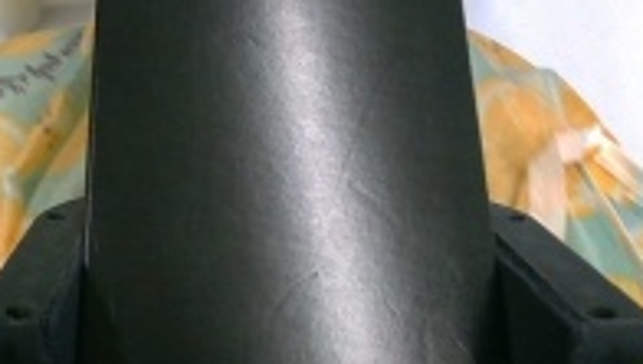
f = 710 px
Input: Of the point at (57, 116) and the box near (280, 139), which one is farther from the camera?
Output: The point at (57, 116)
Input: Is the point at (77, 86) nearer to the camera than the point at (260, 290), or the other way round?
Output: The point at (260, 290)
Input: Find the depth of the point at (519, 277). No need to be exact.
Output: About 8 centimetres
Input: At what distance from the camera does the point at (221, 329) appear? No need to be exact.
Output: About 8 centimetres
Input: How far is the box near (280, 139) away from the point at (519, 277)? No need to be exact.
Output: About 3 centimetres
Input: How much distance separates the camera from the point at (503, 231)? No need to be exact.
Output: About 10 centimetres
Input: Depth of the point at (231, 11) from the viewer? No need to be exact.
Output: About 9 centimetres
